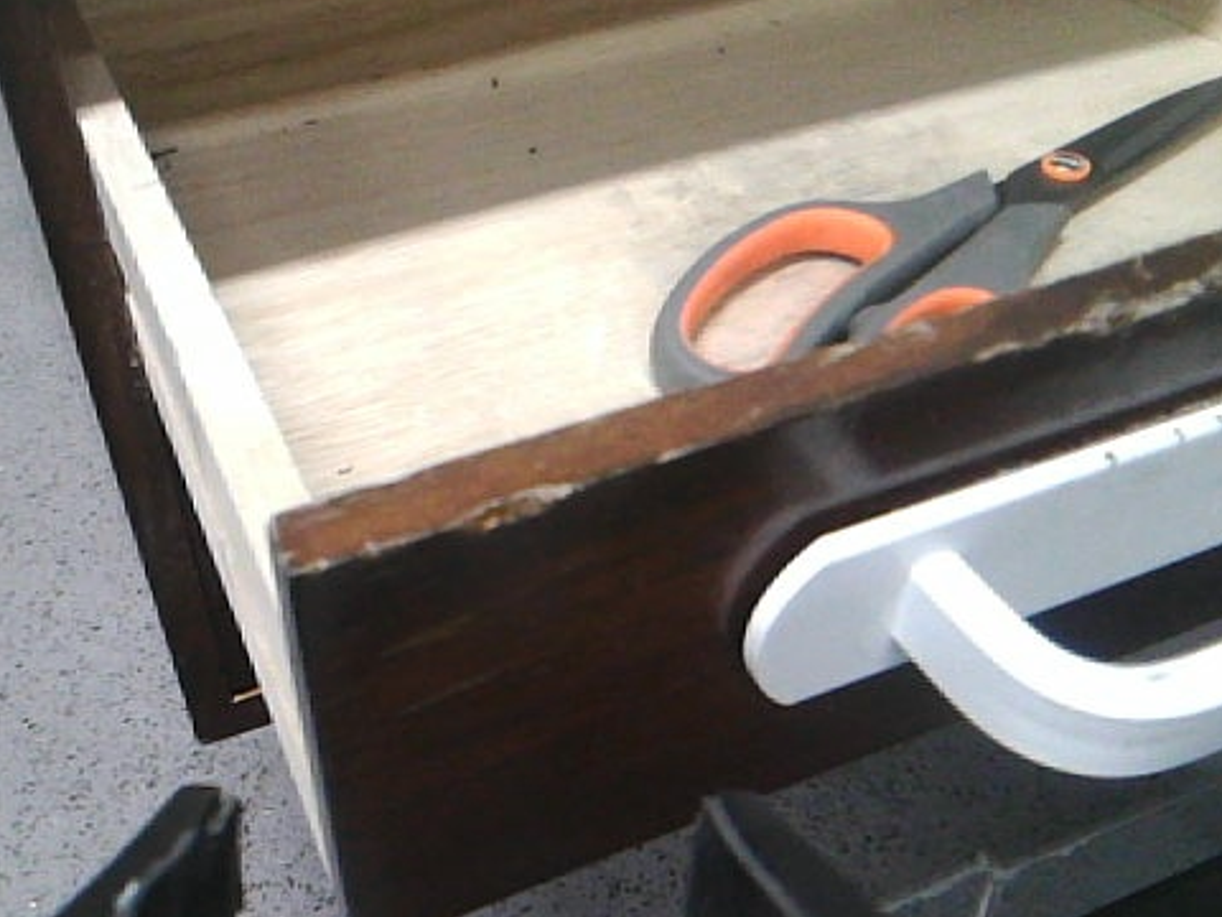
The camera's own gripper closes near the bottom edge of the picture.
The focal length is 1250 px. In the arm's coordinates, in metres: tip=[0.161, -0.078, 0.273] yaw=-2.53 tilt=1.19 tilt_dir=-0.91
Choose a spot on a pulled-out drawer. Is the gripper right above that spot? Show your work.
Pulled-out drawer: at (487, 645)
Going straight down, the gripper lands: below the picture
Gap right in the picture ≈ 0.003 m
Gap up in the picture ≈ 0.030 m
Picture right, in the arm's axes = (cos(yaw), sin(yaw)) = (cos(-2.53), sin(-2.53)) = (-0.819, -0.574)
Picture up, in the arm's axes = (-sin(yaw), cos(yaw)) = (0.574, -0.819)
Move = gap right × picture right + gap up × picture up = 0.003 × (-0.819, -0.574) + 0.030 × (0.574, -0.819) = (0.015, -0.026) m
Goal = tip + move = (0.161, -0.078) + (0.015, -0.026) = (0.176, -0.104) m
Length of the move = √(0.015² + (-0.026)²) = 0.030 m
Lined up (within 0.02 m)? 0.030 ≥ 0.02, so no
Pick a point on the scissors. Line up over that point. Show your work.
Scissors: at (922, 227)
Going straight down, the gripper lands: below the picture
Gap right in the picture ≈ 0.099 m
Gap up in the picture ≈ 0.191 m
Picture right, in the arm's axes = (cos(yaw), sin(yaw)) = (cos(-2.53), sin(-2.53)) = (-0.819, -0.574)
Picture up, in the arm's axes = (-sin(yaw), cos(yaw)) = (0.574, -0.819)
Move = gap right × picture right + gap up × picture up = 0.099 × (-0.819, -0.574) + 0.191 × (0.574, -0.819) = (0.029, -0.213) m
Goal = tip + move = (0.161, -0.078) + (0.029, -0.213) = (0.190, -0.291) m
Length of the move = √(0.029² + (-0.213)²) = 0.215 m
Already lined up (within 0.02 m)? 0.215 ≥ 0.02, so no
